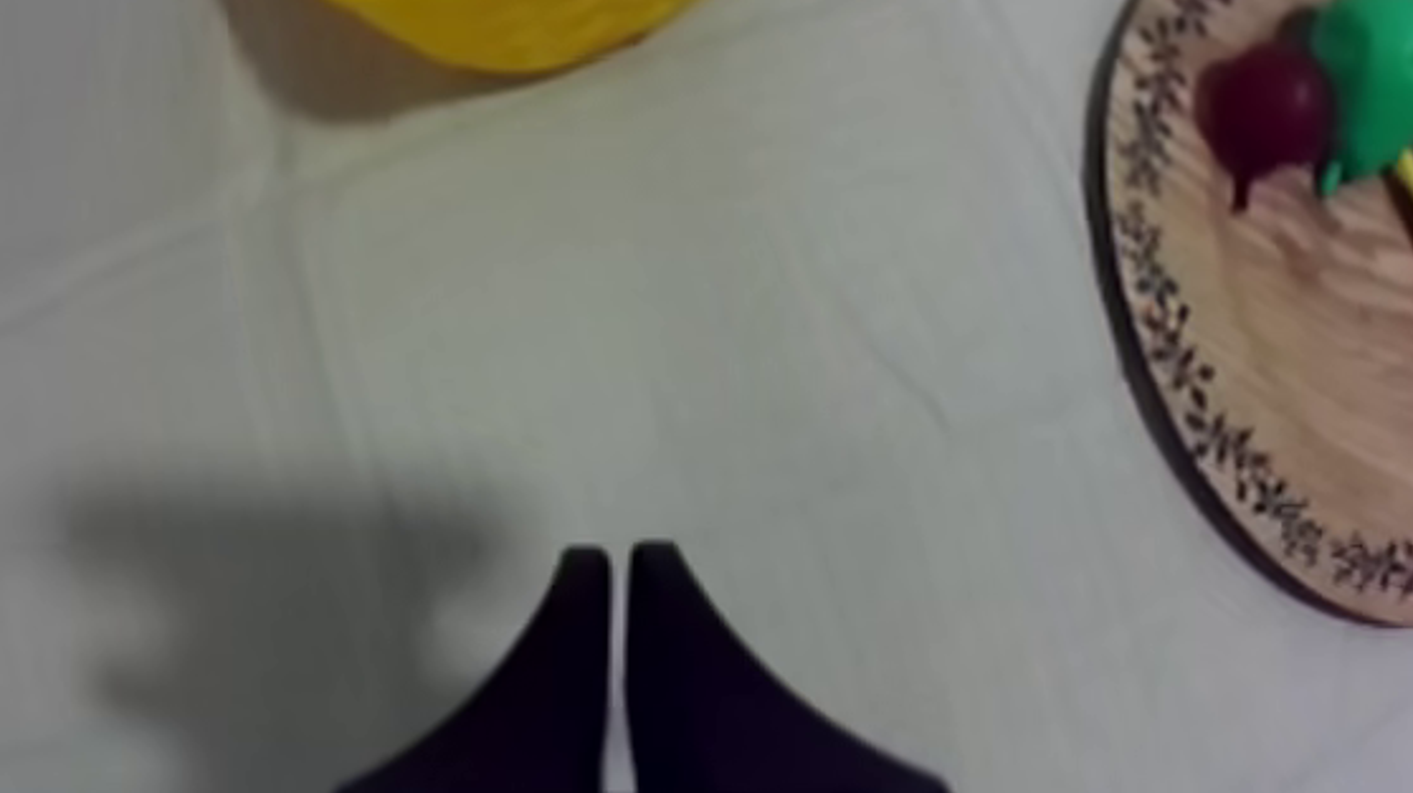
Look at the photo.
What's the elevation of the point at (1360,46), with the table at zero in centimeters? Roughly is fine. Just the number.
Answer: 5
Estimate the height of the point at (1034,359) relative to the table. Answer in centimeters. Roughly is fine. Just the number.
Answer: 0
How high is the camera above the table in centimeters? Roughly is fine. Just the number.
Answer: 34
